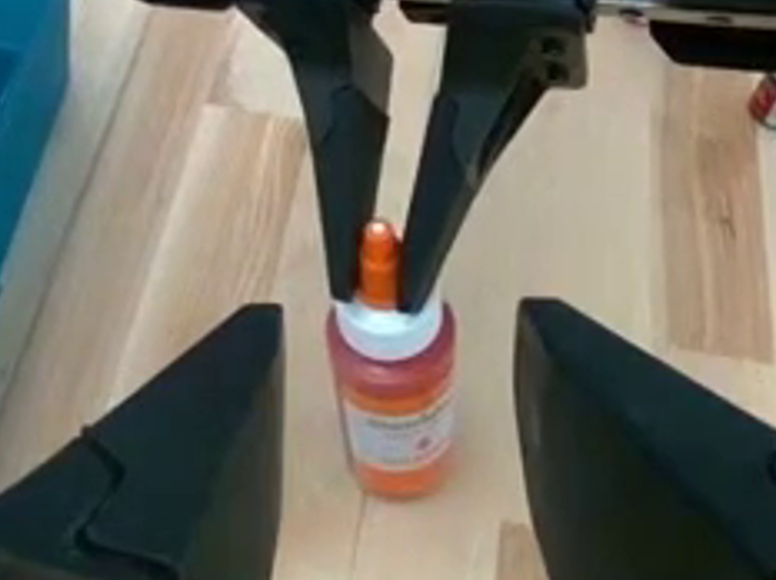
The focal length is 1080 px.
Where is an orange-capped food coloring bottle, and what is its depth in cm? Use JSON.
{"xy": [388, 345], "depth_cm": 26.8}
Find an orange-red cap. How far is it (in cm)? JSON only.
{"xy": [381, 241], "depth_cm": 25.8}
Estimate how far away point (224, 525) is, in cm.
7.2
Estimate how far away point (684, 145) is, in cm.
43.3
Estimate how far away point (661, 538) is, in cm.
7.1
